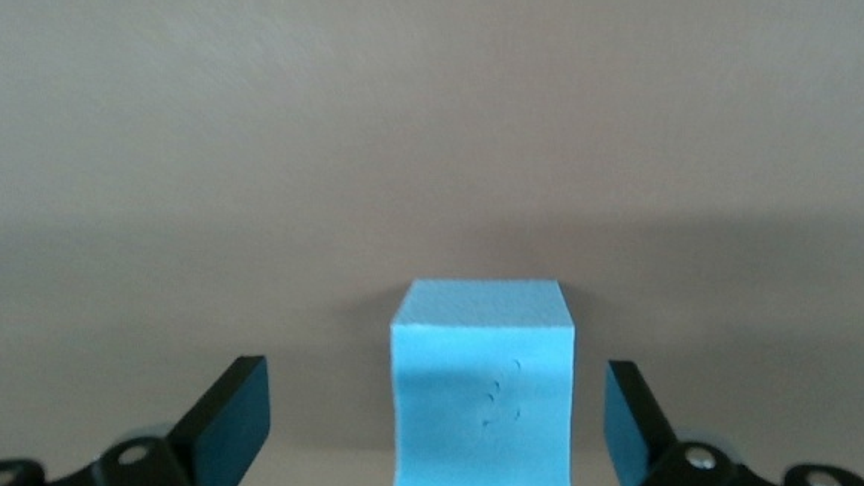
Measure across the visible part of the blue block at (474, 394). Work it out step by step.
Real span ≈ 5.7 cm
Opposite edges: (395, 394), (571, 394)
Apparent span = 571 - 395 = 176 px
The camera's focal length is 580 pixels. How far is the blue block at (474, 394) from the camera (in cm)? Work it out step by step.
Distance = focal length * real span / apparent span = 580 * 5.7 / 176 = 18.8 cm
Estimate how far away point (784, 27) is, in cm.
23.0
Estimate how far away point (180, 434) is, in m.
0.11
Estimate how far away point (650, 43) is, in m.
0.23
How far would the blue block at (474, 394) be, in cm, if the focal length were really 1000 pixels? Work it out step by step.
Distance = focal length * real span / apparent span = 1000 * 5.7 / 176 = 32.4 cm
